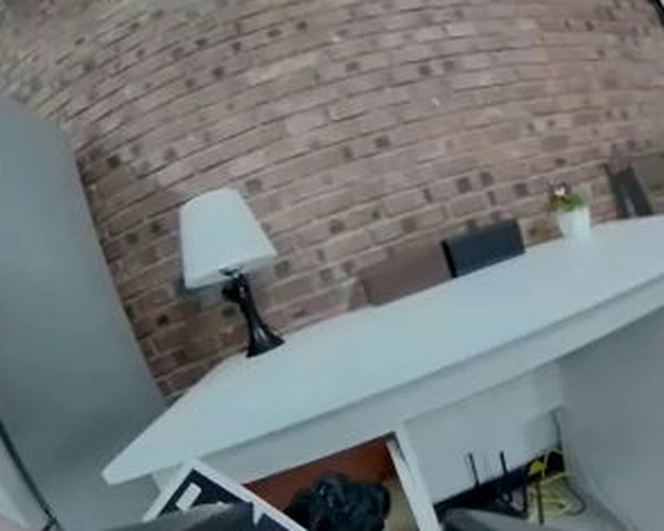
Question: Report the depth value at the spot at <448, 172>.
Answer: Around 92.5 cm

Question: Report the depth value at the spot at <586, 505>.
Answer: Around 69.2 cm

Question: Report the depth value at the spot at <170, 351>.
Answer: Around 87.4 cm

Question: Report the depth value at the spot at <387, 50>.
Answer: Around 92.6 cm

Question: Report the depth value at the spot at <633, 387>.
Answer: Around 53.0 cm

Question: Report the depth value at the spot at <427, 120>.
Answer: Around 92.6 cm

